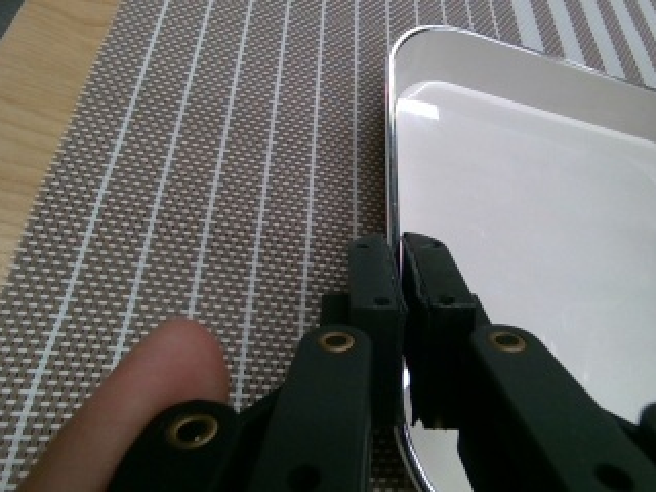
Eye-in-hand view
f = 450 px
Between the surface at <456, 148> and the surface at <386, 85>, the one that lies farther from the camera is the surface at <456, 148>.
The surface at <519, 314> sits 11.7 cm from the camera.
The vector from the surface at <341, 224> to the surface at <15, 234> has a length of 7.6 cm.
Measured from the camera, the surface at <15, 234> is 10.1 cm away.
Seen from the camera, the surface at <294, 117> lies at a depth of 13.6 cm.
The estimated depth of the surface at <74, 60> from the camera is 12.6 cm.
